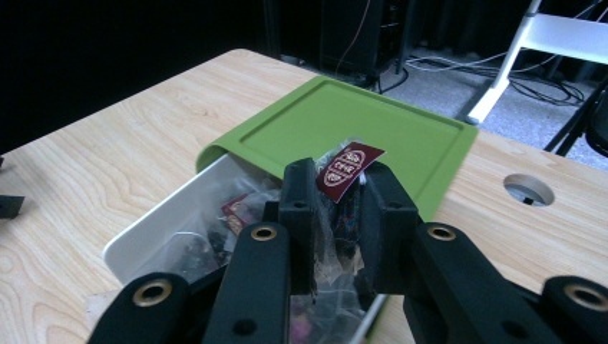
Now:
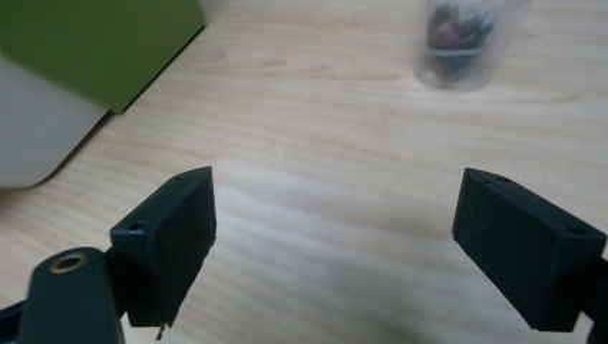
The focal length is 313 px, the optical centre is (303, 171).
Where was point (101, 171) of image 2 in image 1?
out of view
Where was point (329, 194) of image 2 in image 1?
out of view
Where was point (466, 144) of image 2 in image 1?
out of view
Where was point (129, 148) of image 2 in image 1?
out of view
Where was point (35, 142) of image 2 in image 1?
out of view
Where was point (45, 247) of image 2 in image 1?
out of view
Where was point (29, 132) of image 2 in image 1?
out of view
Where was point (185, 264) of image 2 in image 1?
on the gripper
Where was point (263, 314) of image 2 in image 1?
out of view
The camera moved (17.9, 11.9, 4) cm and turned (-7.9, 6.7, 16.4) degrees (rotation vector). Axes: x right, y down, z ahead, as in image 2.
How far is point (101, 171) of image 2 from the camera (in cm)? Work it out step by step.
Match in image 1: out of view, so can't triangulate
Depth by eye ≈ 18.5 cm
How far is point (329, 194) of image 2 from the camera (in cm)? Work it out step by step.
Match in image 1: out of view, so can't triangulate
Depth by eye ≈ 15.7 cm
